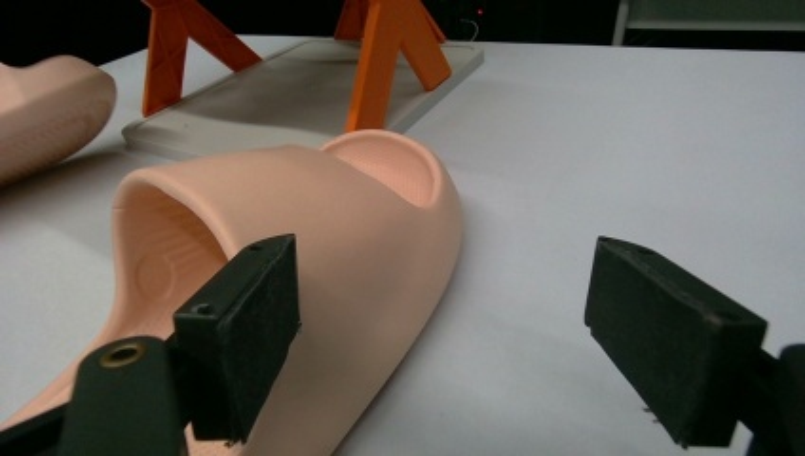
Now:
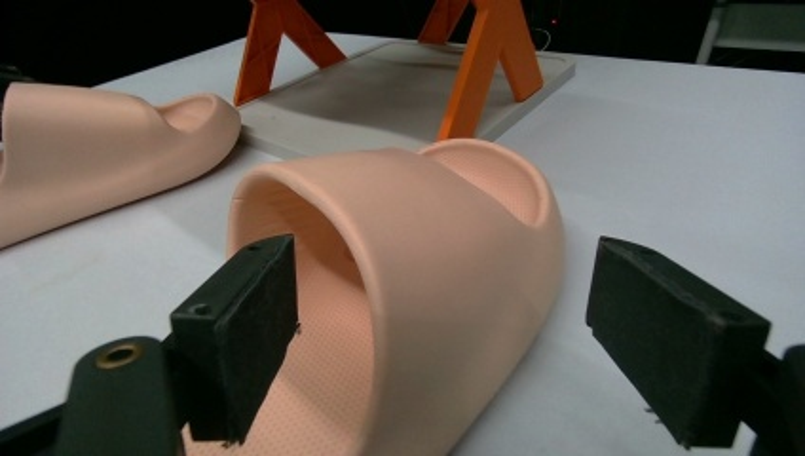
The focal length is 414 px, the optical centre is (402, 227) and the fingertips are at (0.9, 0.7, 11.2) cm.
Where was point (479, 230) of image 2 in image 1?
[364, 216]
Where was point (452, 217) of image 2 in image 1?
[336, 206]
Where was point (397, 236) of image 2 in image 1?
[274, 229]
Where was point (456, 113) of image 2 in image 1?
[361, 105]
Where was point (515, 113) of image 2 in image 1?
[425, 102]
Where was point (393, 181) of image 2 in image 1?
[275, 176]
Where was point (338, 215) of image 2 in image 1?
[209, 214]
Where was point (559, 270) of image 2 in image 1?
[454, 246]
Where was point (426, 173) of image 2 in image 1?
[312, 166]
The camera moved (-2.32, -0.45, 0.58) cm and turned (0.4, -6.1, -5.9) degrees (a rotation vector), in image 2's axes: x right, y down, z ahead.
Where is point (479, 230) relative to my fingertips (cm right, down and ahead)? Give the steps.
Same point in image 1: (364, 216)
Lens distortion: small
With the camera's turn undone = (364, 216) rotated by (-0.4, 6.1, 5.9) degrees = (409, 217)
Parallax in x = 409 - 479 = -70 px
Pixels from centre = 409 - 402 = 7 px
Depth = (focal length · move right - pixels from centre · move ahead) / parallax = (414 · (-2.32) - 7 · 0.58) / (-70) = (-960.48 - 4.06) / (-70) = -964.54 / (-70) = 13.8 cm
Right of the camera = (x - centre x) · depth / focal length = (479 - 402) · 13.8 / 414 = 2.6 cm
Down from the camera = (y - centre y) · depth / focal length = (230 - 227) · 13.8 / 414 = 0.1 cm
From the fingertips = (right, down, depth) - fingertips = (2.6, 0.1, 13.8) - (0.9, 0.7, 11.2) = (1.7, -0.6, 2.6) cm
Between the fingers? no
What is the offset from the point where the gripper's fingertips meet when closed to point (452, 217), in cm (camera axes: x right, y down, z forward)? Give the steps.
Same point in image 1: (336, 206)
Lens distortion: small
With the camera's turn undone = (336, 206) rotated by (-0.4, 6.1, 5.9) degrees = (383, 205)
Parallax in x = 383 - 452 = -69 px
Pixels from centre = 383 - 402 = -19 px
Depth = (focal length · move right - pixels from centre · move ahead) / parallax = (414 · (-2.32) - (-19) · 0.58) / (-69) = (-960.48 - (-11.02)) / (-69) = -949.46 / (-69) = 13.8 cm
Right of the camera = (x - centre x) · depth / focal length = (452 - 402) · 13.8 / 414 = 1.7 cm
Down from the camera = (y - centre y) · depth / focal length = (217 - 227) · 13.8 / 414 = -0.3 cm
From the fingertips = (right, down, depth) - fingertips = (1.7, -0.3, 13.8) - (0.9, 0.7, 11.2) = (0.8, -1.0, 2.6) cm
Between the fingers? no
